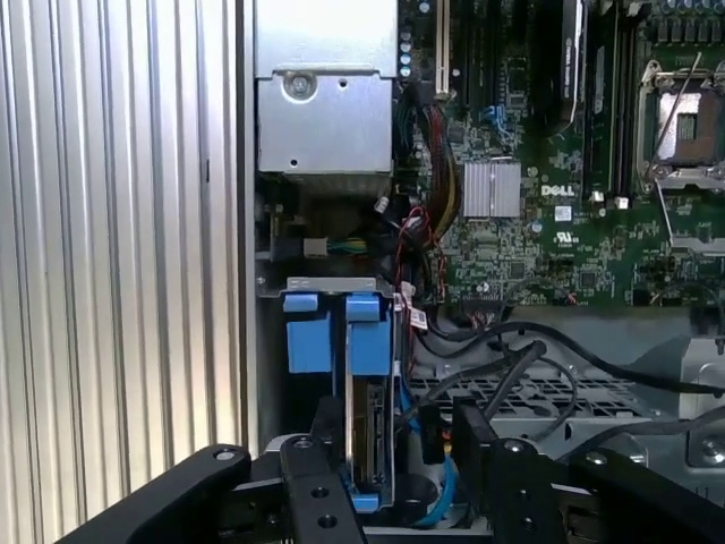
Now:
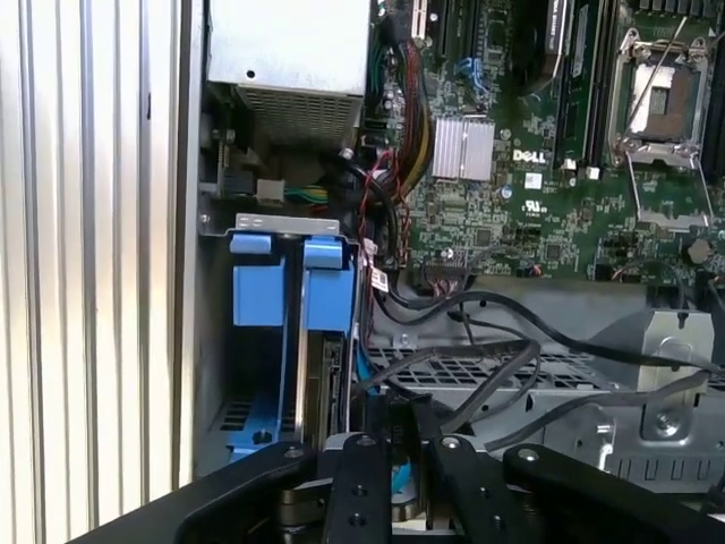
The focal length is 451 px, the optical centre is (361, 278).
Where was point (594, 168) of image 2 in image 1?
[622, 198]
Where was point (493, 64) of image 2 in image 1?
[516, 107]
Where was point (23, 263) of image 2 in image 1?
[107, 314]
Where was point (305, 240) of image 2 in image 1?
[347, 296]
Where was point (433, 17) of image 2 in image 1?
[455, 72]
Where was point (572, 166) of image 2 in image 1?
[600, 198]
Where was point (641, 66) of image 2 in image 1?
[665, 95]
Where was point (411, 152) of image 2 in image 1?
[440, 203]
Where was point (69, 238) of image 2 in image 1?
[144, 290]
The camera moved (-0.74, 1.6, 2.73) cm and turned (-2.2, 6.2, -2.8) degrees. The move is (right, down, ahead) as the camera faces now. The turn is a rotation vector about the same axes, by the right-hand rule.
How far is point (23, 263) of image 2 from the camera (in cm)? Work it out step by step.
Same point in image 1: (107, 314)
Lens distortion: small
With the camera's turn undone = (107, 314) rotated by (2.2, -6.2, 2.8) degrees = (38, 284)
Shift in y = 284 - 263 = 21 px
Pixels from centre = 284 - 278 = 6 px
Depth = (focal length × move down - pixels from centre × move ahead) / shift = (451 × 1.6 - 6 × 2.73) / 21 = (721.6 - 16.38) / 21 = 705.22 / 21 = 33.6 cm
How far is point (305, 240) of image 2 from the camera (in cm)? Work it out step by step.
Same point in image 1: (347, 296)
Lens distortion: small
With the camera's turn undone = (347, 296) rotated by (2.2, -6.2, 2.8) degrees = (297, 277)
Shift in y = 277 - 240 = 37 px
Pixels from centre = 277 - 278 = -1 px
Depth = (focal length × move down - pixels from centre × move ahead) / shift = (451 × 1.6 - (-1) × 2.73) / 37 = (721.6 - (-2.73)) / 37 = 724.33 / 37 = 19.6 cm
